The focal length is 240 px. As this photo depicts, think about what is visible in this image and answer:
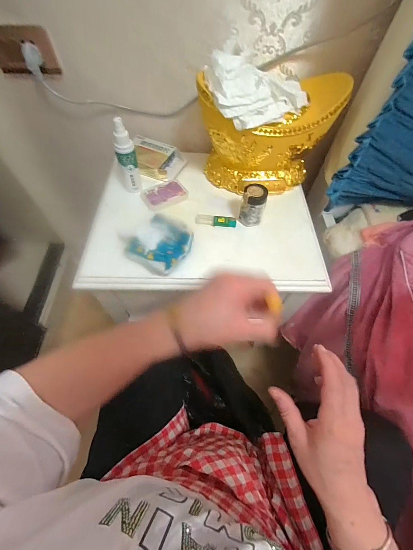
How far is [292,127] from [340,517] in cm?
55.1

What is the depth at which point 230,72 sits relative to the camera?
16.89 inches

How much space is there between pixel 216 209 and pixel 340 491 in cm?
46.8

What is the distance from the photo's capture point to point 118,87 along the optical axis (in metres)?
0.550

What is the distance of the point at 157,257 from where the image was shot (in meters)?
0.421

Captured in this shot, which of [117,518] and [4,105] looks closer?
[117,518]

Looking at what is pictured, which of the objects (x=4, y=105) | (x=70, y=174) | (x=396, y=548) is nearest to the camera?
(x=396, y=548)

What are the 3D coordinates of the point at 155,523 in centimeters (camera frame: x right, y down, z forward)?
(-4.3, 21.2, 20.8)

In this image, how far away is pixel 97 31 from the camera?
1.572 feet

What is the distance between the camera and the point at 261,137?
1.491ft

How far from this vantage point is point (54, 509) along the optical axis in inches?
7.38

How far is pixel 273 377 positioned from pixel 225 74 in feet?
2.773

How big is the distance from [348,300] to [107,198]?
0.554m

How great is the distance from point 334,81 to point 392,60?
0.087m

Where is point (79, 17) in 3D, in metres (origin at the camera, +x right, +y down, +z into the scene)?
(-0.241, -0.488, 0.462)

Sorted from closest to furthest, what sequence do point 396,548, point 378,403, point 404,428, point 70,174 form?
point 396,548, point 404,428, point 378,403, point 70,174

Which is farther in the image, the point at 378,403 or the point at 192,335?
the point at 378,403

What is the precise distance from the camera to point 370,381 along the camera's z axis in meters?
0.431

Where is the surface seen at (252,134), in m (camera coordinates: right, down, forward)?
(0.086, -0.260, 0.452)

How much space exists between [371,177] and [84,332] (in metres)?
0.819

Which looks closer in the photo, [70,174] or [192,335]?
[192,335]

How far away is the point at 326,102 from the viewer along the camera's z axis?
44.9 cm

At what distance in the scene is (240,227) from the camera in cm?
50.8
